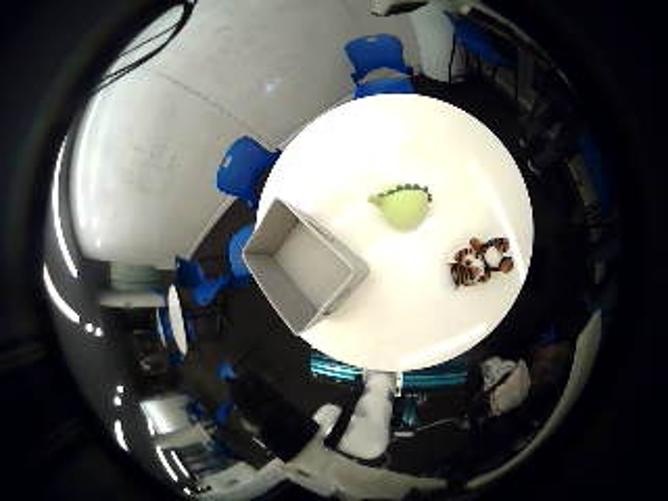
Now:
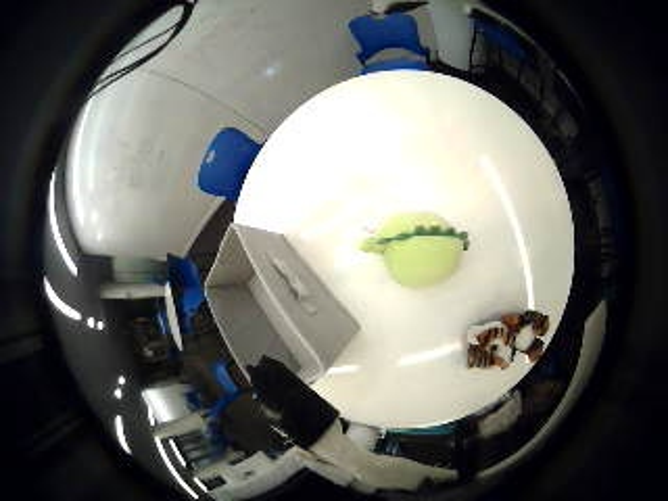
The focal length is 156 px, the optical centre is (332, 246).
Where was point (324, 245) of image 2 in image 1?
[339, 214]
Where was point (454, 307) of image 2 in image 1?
[432, 243]
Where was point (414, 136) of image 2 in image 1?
[395, 141]
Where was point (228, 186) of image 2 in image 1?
[244, 185]
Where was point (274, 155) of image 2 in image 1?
[293, 157]
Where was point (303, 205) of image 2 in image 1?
[321, 190]
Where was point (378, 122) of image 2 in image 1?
[371, 133]
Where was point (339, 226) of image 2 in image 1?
[349, 200]
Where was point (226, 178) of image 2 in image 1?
[241, 178]
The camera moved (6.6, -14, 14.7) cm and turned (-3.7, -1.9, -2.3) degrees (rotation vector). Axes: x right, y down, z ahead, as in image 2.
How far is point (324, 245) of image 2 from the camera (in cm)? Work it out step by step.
In image 1: (339, 214)
Lens distortion: small
Corrected for the turn = (339, 214) rotated by (3.7, 1.9, 2.3) degrees = (346, 204)
Parallax in y = 204 - 245 = -41 px
Pixels from centre = 204 - 246 = -42 px
Depth = (focal length × move down - pixels from centre × move ahead) / parallax = (156 × (-14) - (-42) × 14.7) / (-41) = (-2184 - (-617.4)) / (-41) = -1566.6 / (-41) = 38.2 cm
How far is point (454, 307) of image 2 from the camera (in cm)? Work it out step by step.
In image 1: (432, 243)
Lens distortion: too large to triangulate
Depth by eye ≈ 23.7 cm
